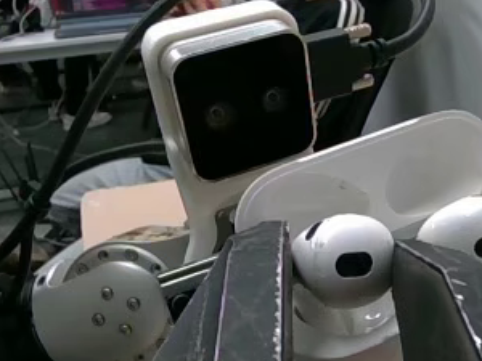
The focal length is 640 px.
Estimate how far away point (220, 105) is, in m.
0.182
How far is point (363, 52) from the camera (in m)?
0.206
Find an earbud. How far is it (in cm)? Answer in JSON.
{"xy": [343, 254], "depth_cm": 9.9}
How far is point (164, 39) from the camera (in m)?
0.177
